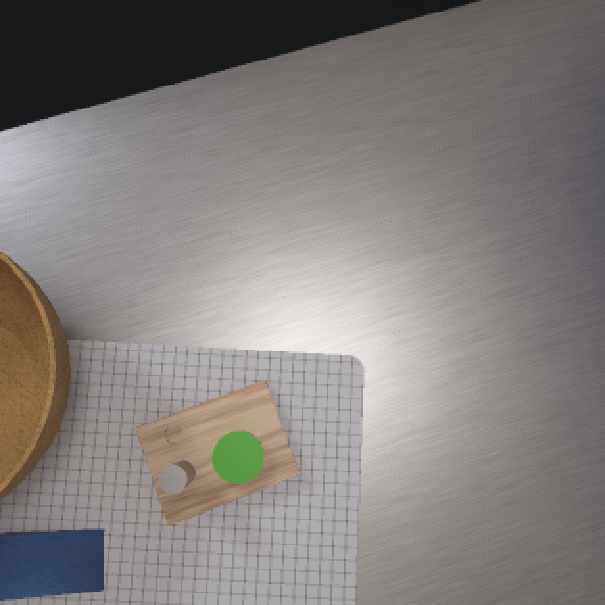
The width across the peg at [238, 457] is 39 mm.
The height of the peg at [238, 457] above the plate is 10 mm.
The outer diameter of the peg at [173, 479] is 19 mm.
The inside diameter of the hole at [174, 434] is 14 mm.
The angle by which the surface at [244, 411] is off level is 0°.
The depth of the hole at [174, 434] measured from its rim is 4 mm.
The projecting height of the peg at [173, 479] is 48 mm.
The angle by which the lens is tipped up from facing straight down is 11°.
